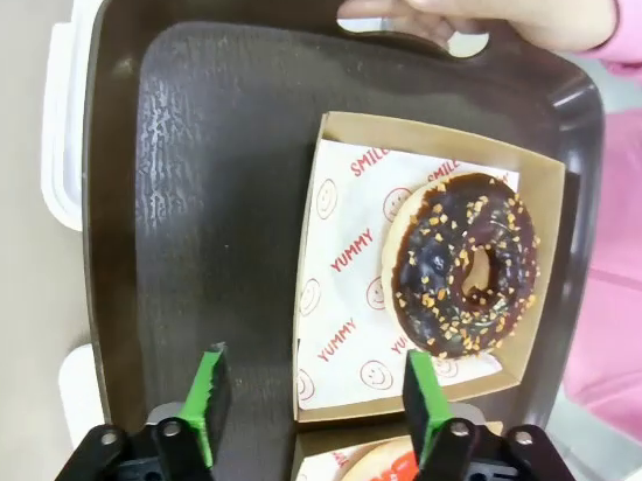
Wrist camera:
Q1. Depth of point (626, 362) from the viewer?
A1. From the viewpoint of this photo, point (626, 362) is 0.421 meters away.

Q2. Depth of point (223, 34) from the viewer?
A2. From the viewpoint of this photo, point (223, 34) is 0.174 meters away.

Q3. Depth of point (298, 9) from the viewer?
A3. From the viewpoint of this photo, point (298, 9) is 0.173 meters away.

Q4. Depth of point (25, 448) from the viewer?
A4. From the viewpoint of this photo, point (25, 448) is 0.355 meters away.

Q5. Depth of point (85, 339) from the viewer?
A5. From the viewpoint of this photo, point (85, 339) is 0.358 meters away.

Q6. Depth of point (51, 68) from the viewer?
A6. From the viewpoint of this photo, point (51, 68) is 0.279 meters away.

